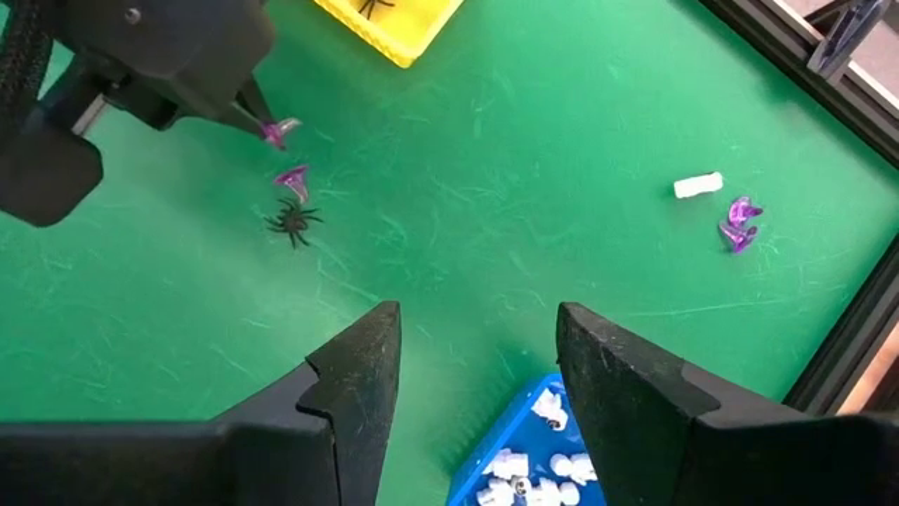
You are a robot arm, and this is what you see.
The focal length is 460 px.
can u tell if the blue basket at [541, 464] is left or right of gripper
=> The blue basket at [541, 464]? right.
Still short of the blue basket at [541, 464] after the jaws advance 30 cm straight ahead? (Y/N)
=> N
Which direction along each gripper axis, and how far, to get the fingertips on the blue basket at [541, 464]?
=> Move 5.1 cm to the right, 18.1 cm down and 13.5 cm forward.
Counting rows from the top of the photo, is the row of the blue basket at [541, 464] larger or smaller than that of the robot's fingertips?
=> The row number is larger for the blue basket at [541, 464].
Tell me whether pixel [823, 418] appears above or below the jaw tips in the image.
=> Pixel [823, 418] appears below the jaw tips in the image.
